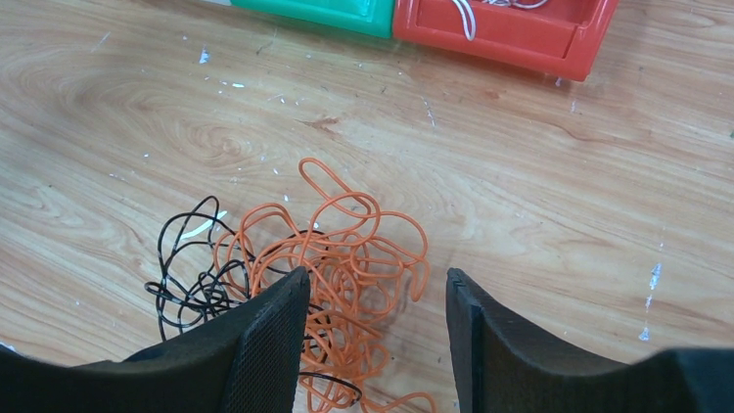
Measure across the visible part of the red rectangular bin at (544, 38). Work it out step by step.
True span ≈ 11.9 cm
Edges: (394, 36), (603, 36)
Apparent span = 603 − 394 = 209 px
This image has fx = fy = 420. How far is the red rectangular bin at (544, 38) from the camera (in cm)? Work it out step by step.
Distance = focal length × true span ÷ apparent span = 420 × 11.9 ÷ 209 = 23.9 cm
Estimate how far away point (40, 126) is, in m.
0.305
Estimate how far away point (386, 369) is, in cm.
22.0
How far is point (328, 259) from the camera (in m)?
0.235
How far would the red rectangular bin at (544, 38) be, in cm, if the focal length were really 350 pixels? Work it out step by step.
Distance = focal length × true span ÷ apparent span = 350 × 11.9 ÷ 209 = 19.9 cm
